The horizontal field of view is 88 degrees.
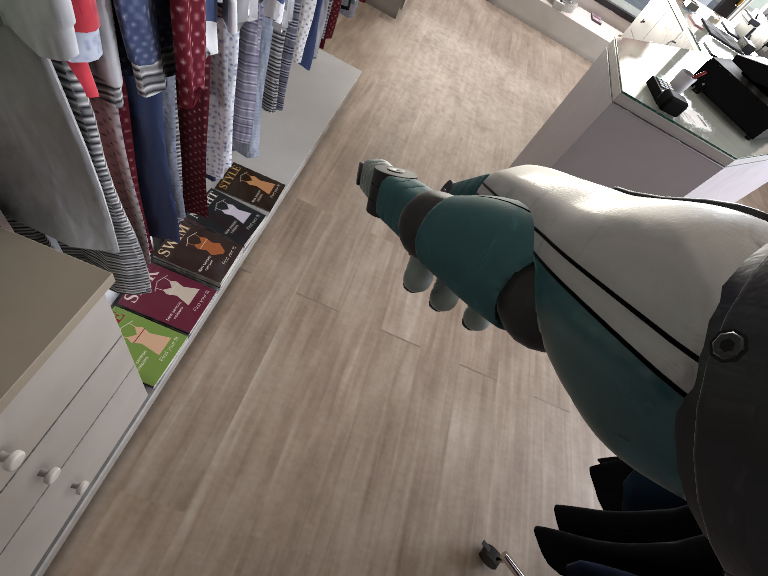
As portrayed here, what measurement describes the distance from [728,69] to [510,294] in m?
2.116

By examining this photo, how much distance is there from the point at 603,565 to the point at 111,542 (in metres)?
1.117

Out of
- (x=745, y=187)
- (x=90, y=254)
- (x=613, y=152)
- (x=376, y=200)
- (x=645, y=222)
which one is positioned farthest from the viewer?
(x=745, y=187)

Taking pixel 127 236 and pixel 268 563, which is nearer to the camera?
pixel 127 236

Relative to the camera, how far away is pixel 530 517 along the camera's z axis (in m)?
1.411

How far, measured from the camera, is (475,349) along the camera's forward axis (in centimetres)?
170.0

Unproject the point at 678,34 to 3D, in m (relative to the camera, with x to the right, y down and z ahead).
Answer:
(1.728, -1.488, 2.335)

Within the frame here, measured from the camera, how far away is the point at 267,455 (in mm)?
1214

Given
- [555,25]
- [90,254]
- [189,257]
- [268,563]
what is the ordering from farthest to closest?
[555,25]
[189,257]
[268,563]
[90,254]

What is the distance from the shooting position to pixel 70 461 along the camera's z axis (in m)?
0.794

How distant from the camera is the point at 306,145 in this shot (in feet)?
6.033

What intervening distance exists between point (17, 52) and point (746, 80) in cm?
219.4

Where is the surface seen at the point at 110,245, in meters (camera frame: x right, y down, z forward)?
(-0.502, -0.078, 0.730)

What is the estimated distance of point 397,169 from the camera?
0.492 ft

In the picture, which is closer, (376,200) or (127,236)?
(376,200)

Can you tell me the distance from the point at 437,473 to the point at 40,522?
3.471 feet

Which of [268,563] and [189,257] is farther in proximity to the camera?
[189,257]

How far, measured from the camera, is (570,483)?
1.537 m

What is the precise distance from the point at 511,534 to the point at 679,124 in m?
1.505

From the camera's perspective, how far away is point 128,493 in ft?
3.453

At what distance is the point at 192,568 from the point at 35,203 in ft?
3.083

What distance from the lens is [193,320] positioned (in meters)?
1.239

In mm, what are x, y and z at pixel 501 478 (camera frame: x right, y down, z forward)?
(427, 692, 1446)
